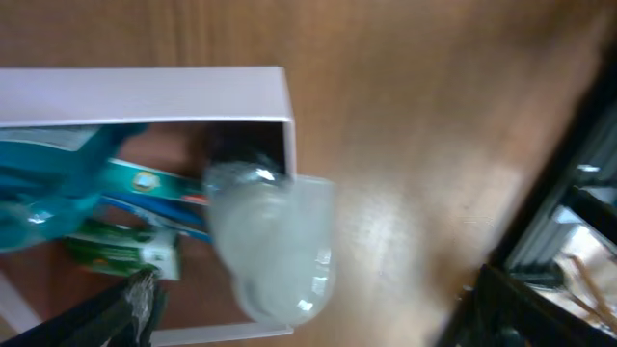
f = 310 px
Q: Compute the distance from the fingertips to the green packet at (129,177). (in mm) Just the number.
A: 208
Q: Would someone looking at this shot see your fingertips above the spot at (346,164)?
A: no
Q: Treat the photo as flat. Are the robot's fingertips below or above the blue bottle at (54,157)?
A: below
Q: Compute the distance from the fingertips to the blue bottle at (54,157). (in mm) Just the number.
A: 128
